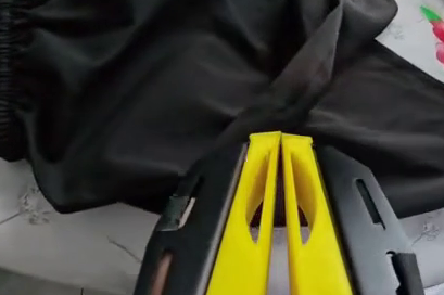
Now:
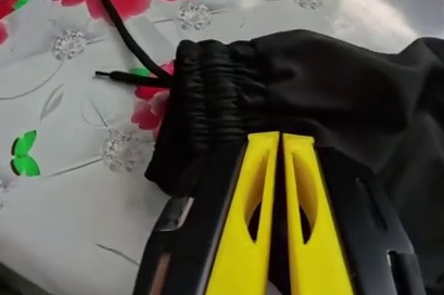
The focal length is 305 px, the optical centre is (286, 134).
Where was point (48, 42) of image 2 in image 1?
out of view
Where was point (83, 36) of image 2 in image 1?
out of view
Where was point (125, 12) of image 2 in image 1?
out of view
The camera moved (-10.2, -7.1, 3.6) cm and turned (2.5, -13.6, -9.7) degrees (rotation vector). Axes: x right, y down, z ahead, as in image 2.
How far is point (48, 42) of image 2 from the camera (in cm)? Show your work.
Same point in image 1: out of view, so can't triangulate
Depth by eye: about 21.3 cm
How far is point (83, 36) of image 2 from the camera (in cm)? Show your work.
Same point in image 1: out of view, so can't triangulate
Depth by eye: about 22.3 cm
